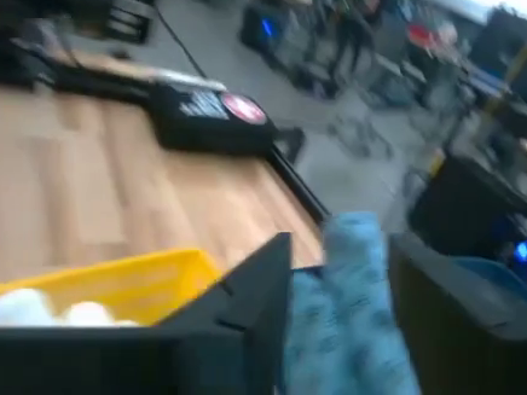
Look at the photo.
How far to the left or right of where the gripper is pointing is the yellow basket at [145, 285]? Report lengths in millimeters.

Taken left-right from the claw, the yellow basket is located 139 mm to the left.

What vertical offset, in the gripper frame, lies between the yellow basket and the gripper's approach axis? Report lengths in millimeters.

The up/down move of the end effector in its own frame that lines it up with the yellow basket is 130 mm down.

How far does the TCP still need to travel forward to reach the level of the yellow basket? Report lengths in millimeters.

The along-axis distance from the fingertips to the yellow basket works out to 162 mm.

